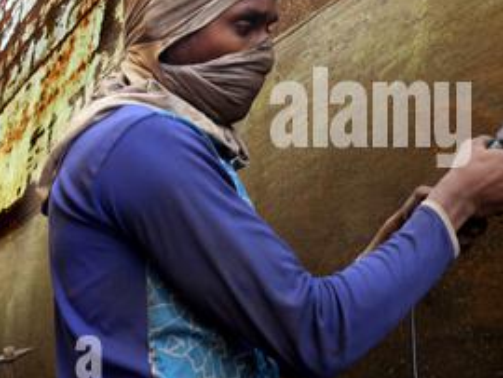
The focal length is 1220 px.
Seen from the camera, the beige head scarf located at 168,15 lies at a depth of 149.7 centimetres.
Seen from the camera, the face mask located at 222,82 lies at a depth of 146.8 centimetres.
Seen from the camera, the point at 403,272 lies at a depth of 135.3 centimetres.
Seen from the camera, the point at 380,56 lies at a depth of 190.2 centimetres.
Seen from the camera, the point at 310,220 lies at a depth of 197.2 centimetres.
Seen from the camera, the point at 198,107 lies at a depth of 147.0 centimetres.
